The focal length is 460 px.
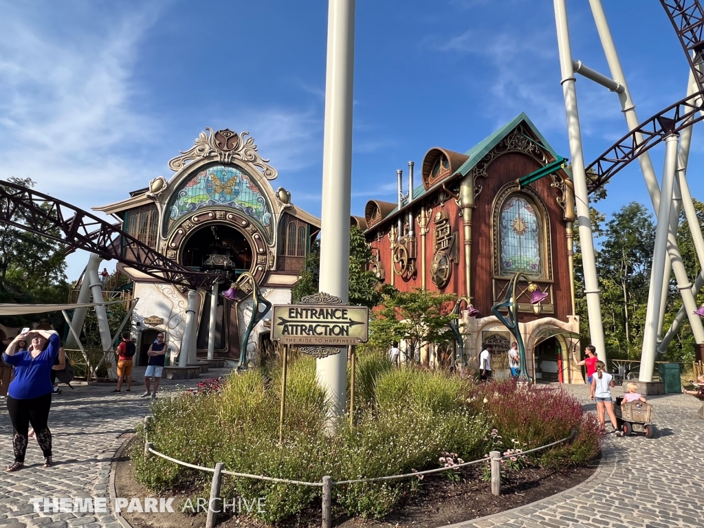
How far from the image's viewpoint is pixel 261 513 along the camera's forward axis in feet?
14.2

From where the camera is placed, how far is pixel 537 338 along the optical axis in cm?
2042

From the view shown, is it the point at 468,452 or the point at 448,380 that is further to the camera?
the point at 448,380

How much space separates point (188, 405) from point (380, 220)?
73.3ft

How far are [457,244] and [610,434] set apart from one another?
41.5 ft

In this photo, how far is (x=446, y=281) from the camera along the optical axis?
69.9 feet

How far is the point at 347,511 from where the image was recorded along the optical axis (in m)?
4.49

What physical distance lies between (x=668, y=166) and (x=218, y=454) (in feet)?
54.0

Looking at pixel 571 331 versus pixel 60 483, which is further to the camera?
pixel 571 331

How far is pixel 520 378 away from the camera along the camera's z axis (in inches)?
486

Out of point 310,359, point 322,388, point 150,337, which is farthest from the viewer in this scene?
point 150,337

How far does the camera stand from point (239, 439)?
17.5 feet

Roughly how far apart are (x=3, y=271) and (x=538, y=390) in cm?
2693

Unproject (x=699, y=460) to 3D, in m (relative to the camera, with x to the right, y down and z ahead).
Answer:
(5.20, 2.95, 6.92)

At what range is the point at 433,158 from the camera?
23062 mm

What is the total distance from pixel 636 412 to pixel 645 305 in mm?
26396

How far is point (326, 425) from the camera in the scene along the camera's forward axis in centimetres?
609

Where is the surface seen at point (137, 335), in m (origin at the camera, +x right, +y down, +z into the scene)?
(-11.44, 3.80, 24.70)

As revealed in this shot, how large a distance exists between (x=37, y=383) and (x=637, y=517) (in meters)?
7.10

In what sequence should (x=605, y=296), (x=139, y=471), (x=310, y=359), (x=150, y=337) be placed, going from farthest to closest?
(x=605, y=296)
(x=150, y=337)
(x=310, y=359)
(x=139, y=471)

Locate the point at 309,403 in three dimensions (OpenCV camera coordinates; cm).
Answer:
(-59, 193, 643)

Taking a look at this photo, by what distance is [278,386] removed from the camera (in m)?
7.29

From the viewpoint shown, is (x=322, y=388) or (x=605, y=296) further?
(x=605, y=296)
